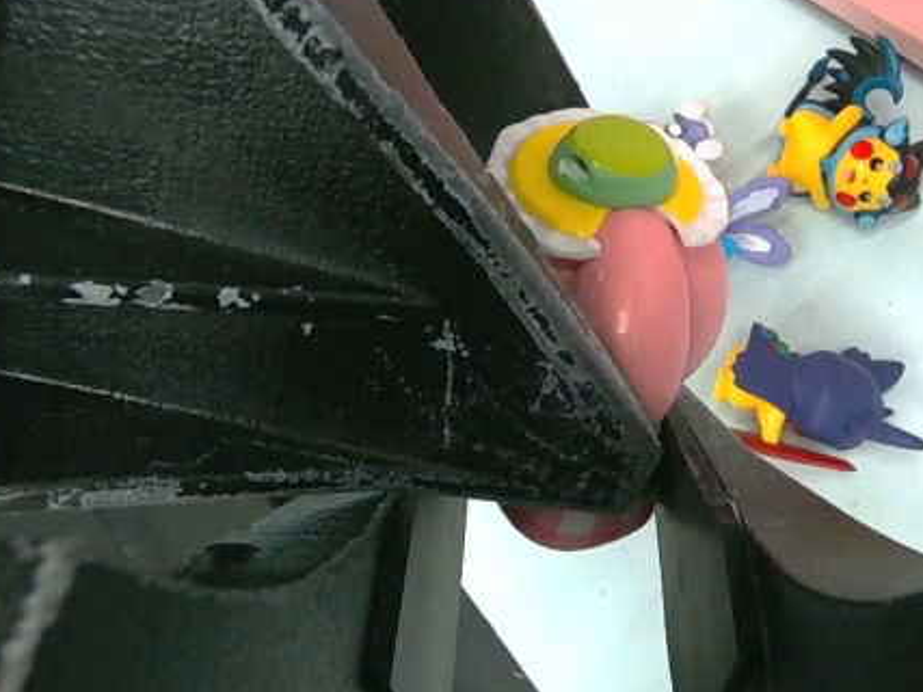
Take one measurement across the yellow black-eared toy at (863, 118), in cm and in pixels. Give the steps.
Physical span ≈ 6.8 cm
Edges: (837, 206), (888, 39)
Span in the image = √((888 − 837)² + (206 − 39)²) = 175 px
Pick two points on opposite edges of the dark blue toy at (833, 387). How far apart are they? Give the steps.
Physical span ≈ 3.3 cm
Edges: (820, 442), (842, 354)
Span in the image = √((842 − 820)² + (442 − 354)²) = 91 px
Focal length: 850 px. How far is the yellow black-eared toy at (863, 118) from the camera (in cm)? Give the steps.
Depth = focal length × physical span ÷ span in the image = 850 × 6.8 ÷ 175 = 33.0 cm
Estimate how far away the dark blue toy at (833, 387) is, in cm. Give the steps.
Depth = focal length × physical span ÷ span in the image = 850 × 3.3 ÷ 91 = 30.8 cm
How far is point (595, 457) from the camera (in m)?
0.096
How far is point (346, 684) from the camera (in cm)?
6.4
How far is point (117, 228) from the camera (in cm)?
7.4
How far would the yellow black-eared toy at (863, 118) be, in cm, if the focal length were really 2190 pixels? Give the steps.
Depth = focal length × physical span ÷ span in the image = 2190 × 6.8 ÷ 175 = 85.1 cm
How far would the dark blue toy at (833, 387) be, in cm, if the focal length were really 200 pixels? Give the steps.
Depth = focal length × physical span ÷ span in the image = 200 × 3.3 ÷ 91 = 7.3 cm
